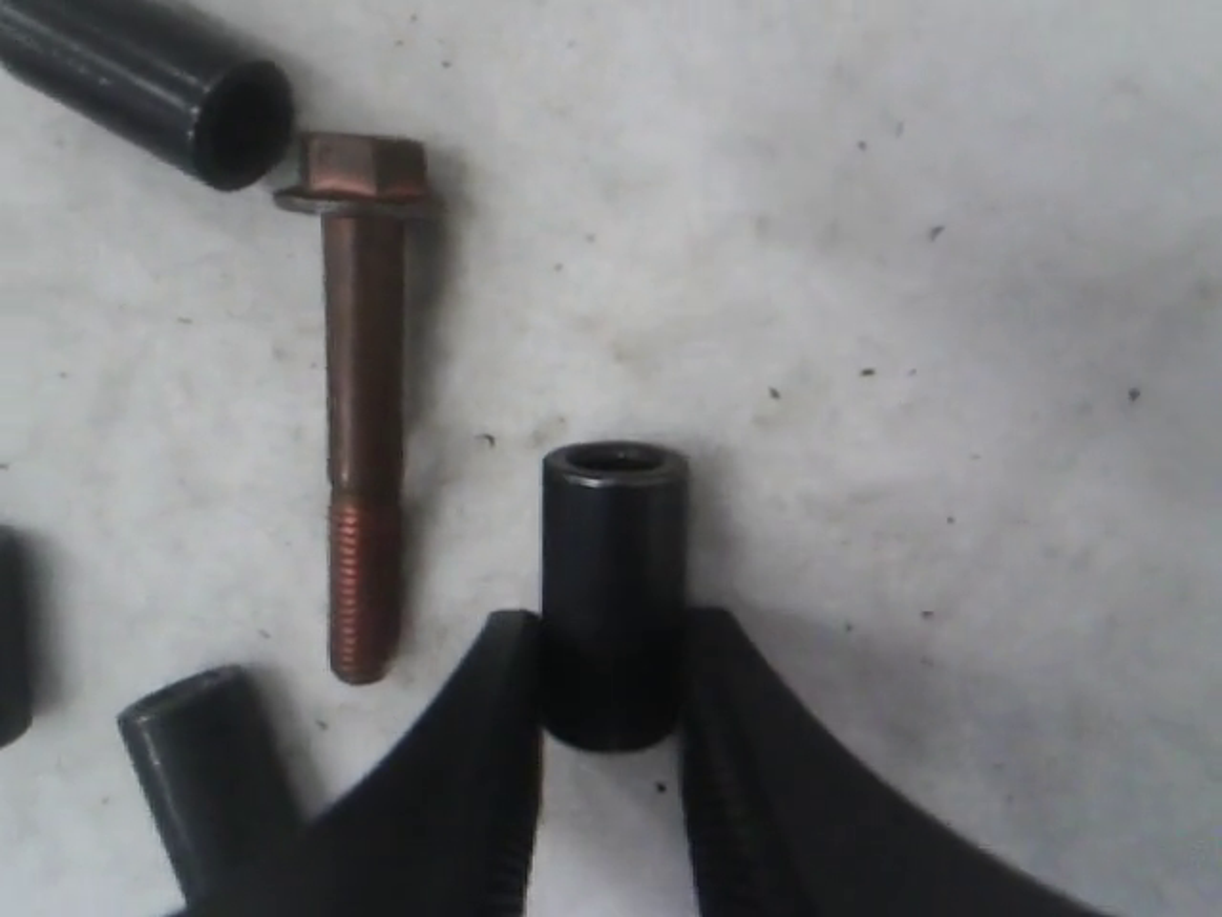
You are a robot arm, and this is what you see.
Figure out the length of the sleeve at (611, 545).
Around 3.6 cm

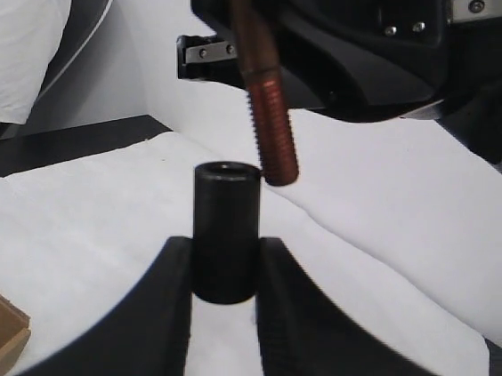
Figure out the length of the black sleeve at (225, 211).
Around 3.5 cm

